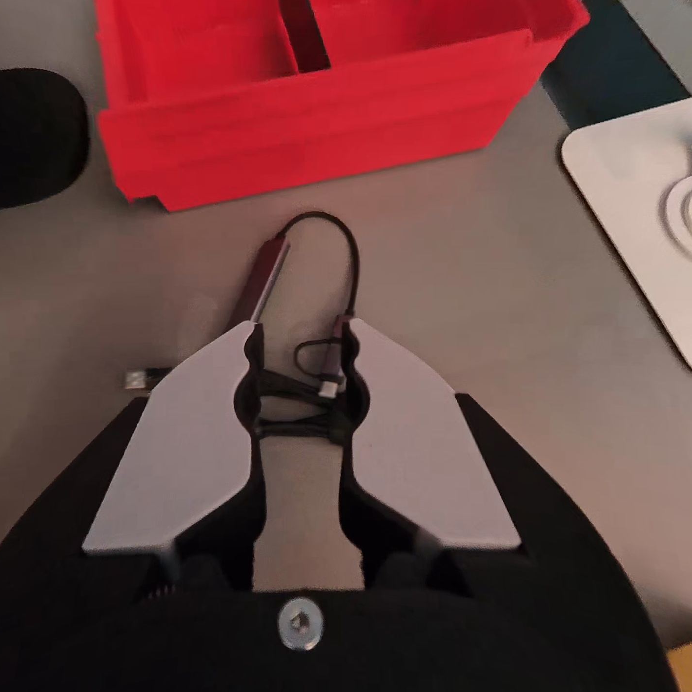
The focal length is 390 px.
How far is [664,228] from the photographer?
1.070 ft

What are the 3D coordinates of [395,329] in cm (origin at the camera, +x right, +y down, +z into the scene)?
(3.3, -1.2, 28.7)

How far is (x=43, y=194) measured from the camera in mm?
286

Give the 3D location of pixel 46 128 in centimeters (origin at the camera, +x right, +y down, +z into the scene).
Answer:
(-24.0, -17.3, 29.2)

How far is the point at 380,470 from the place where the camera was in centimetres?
7.7

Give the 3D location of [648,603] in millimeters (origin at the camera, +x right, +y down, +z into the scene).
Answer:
(176, 152, 251)

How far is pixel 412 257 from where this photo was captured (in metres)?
0.30

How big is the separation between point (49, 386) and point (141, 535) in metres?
0.25

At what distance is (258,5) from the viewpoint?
13.67 inches

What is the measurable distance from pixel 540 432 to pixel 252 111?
0.890 feet

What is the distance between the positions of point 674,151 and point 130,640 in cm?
46.2

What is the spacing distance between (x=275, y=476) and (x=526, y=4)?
34.7 centimetres

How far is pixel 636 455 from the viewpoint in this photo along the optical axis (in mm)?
276

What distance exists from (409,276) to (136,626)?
0.908 ft

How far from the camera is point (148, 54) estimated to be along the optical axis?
1.107 feet

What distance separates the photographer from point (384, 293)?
294 mm

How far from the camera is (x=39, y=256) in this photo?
276 millimetres
